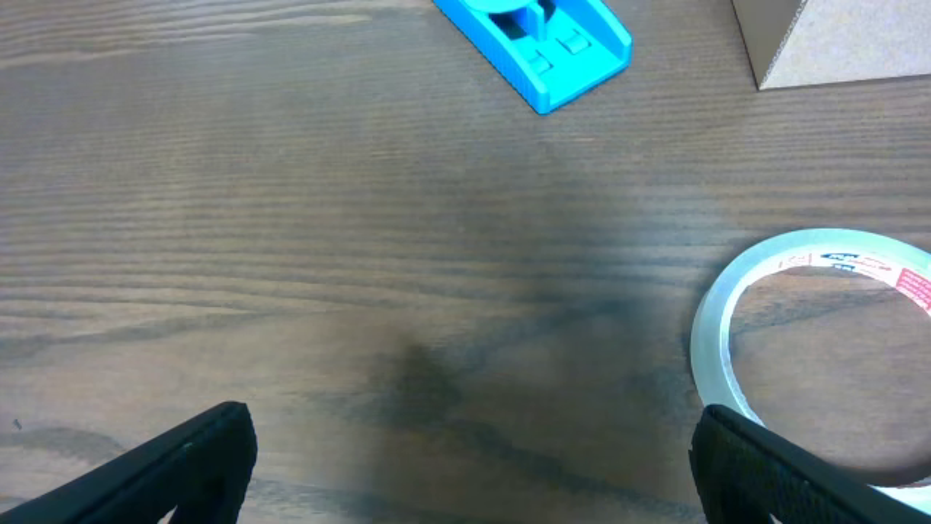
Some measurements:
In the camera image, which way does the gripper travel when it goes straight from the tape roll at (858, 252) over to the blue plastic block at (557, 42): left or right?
Left

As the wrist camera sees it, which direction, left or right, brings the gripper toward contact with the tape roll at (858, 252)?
Right

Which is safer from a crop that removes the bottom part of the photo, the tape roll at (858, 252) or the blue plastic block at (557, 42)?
The blue plastic block

